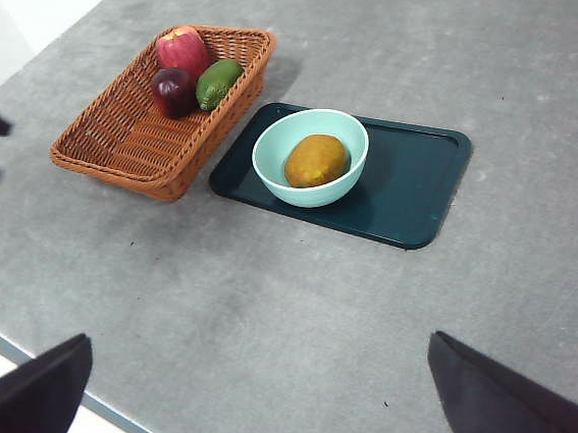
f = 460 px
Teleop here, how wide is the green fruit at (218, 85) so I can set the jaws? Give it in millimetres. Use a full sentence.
The breadth of the green fruit at (218, 85) is about 41 mm.

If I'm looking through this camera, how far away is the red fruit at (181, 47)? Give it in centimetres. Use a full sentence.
In camera coordinates, the red fruit at (181, 47) has a depth of 61.8 cm.

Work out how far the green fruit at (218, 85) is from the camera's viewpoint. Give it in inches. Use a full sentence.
The estimated depth of the green fruit at (218, 85) from the camera is 22.8 in.

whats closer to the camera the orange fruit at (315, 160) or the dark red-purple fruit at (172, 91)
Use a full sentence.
Of the orange fruit at (315, 160) and the dark red-purple fruit at (172, 91), the camera is closer to the orange fruit.

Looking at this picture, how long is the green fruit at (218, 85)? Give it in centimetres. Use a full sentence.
The length of the green fruit at (218, 85) is about 7.4 cm.

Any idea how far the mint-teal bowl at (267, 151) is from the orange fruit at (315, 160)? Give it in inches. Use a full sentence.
The distance separating the mint-teal bowl at (267, 151) and the orange fruit at (315, 160) is roughly 2.3 in.

